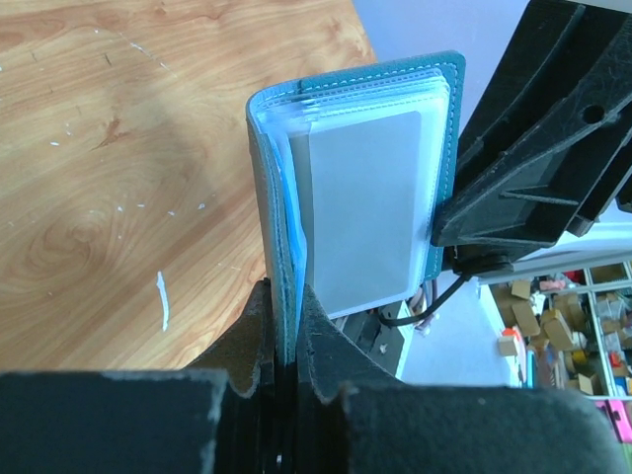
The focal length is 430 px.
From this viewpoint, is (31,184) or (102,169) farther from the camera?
(102,169)

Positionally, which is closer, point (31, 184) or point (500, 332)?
point (31, 184)

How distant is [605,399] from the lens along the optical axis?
3.941m

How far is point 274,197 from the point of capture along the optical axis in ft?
0.366

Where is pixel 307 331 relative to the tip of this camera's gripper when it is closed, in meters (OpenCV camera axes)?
(0.008, 0.003, -0.051)

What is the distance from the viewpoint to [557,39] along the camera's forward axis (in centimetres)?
18.5

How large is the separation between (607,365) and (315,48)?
15.464 feet

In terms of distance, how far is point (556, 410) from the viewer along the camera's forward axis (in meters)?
0.034

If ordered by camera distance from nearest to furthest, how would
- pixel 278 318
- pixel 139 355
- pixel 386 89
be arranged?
pixel 278 318 < pixel 386 89 < pixel 139 355

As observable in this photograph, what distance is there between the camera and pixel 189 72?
30.1cm

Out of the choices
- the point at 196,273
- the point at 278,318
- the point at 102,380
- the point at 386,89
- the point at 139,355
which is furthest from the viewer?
the point at 196,273

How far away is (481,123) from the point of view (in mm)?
190

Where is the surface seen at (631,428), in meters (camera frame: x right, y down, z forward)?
(2.647, 1.609, 3.697)

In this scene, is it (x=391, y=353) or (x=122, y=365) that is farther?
(x=391, y=353)

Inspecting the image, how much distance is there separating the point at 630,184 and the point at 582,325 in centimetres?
488.6

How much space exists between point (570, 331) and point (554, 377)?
0.464m

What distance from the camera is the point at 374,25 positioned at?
2.198 ft

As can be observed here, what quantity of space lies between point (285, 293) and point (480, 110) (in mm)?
142

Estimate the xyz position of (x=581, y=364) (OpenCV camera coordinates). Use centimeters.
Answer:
(251.7, 121.9, 416.8)

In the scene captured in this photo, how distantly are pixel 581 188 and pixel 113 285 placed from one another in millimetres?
223

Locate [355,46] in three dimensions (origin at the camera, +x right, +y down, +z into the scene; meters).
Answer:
(0.054, -0.262, 0.594)

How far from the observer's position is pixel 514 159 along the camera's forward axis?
16.8 centimetres

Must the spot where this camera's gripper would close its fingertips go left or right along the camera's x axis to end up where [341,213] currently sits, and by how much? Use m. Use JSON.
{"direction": "right", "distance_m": 0.019}

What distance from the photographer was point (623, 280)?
4.473 meters

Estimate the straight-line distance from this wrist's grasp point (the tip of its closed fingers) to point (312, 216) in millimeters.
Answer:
29

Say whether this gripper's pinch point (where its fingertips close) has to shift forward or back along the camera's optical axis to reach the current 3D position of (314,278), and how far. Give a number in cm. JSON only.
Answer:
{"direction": "forward", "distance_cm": 2.4}

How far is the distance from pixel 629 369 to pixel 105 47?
4970mm
